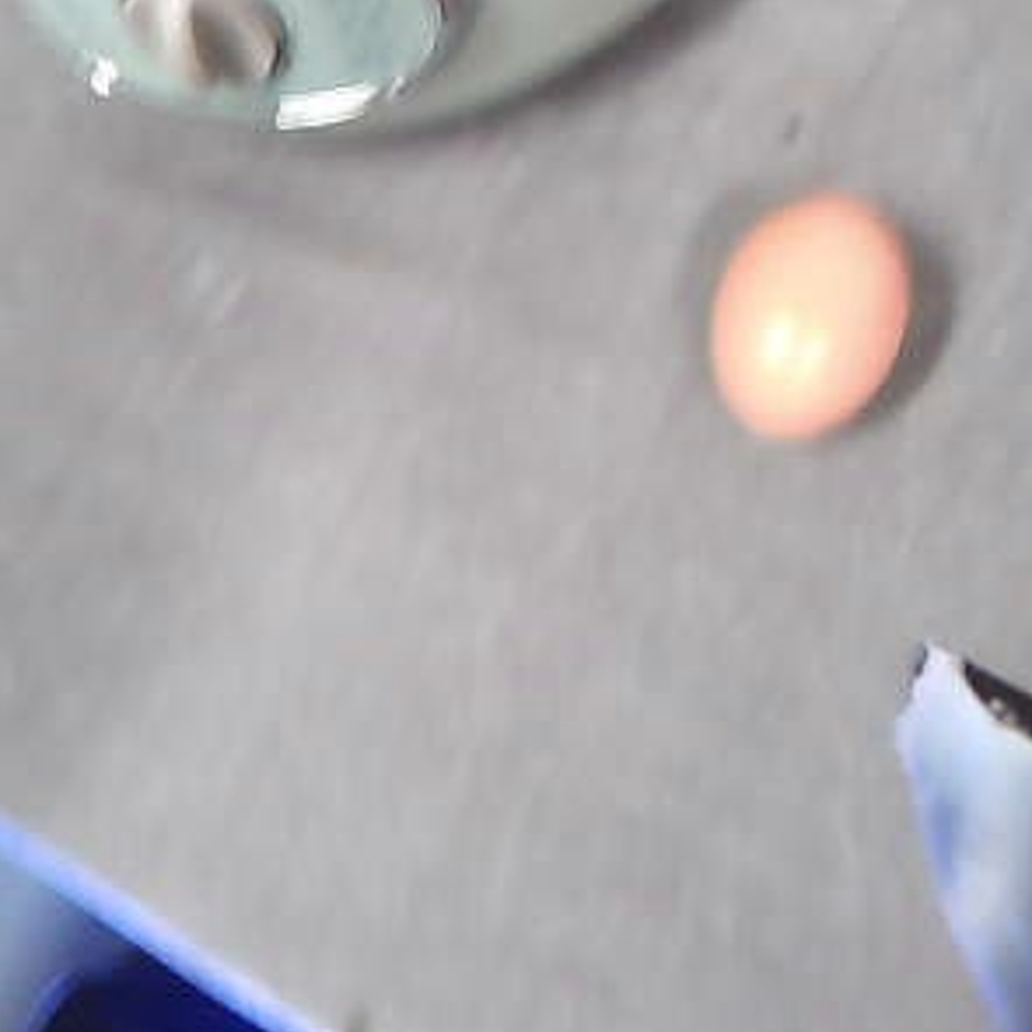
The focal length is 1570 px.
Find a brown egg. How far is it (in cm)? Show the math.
Position in the image: (813, 295)
Opposite edges: (778, 440), (840, 195)
Span in the image = sqrt((840 - 778)^2 + (440 - 195)^2) = 253 px
Actual span: about 6.0 cm
Distance from the camera = focal length * actual span / span in the image = 1570 * 6.0 / 253 = 37.2 cm
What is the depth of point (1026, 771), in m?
0.112
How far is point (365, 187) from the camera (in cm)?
45.3
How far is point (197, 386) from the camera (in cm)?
44.5
